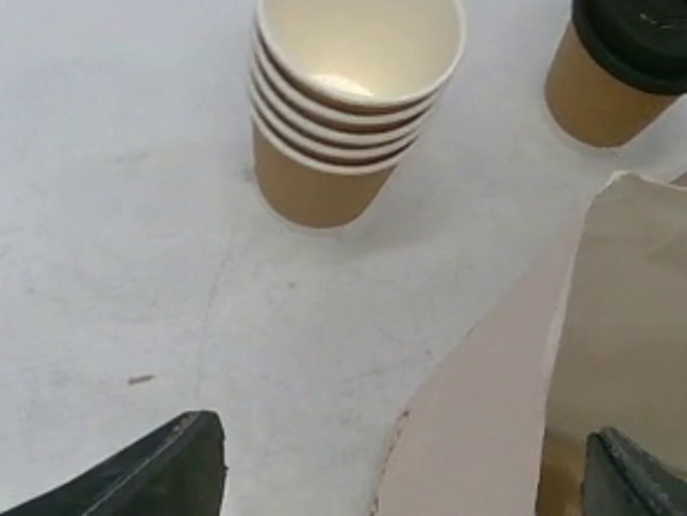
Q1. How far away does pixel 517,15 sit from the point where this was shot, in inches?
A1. 23.1

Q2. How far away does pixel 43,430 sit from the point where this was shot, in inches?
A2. 17.1

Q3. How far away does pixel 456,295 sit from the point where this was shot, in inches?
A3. 19.6

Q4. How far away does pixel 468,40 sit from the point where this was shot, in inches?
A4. 22.5

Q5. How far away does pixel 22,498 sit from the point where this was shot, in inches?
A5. 16.6

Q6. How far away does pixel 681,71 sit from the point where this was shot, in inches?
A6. 18.3

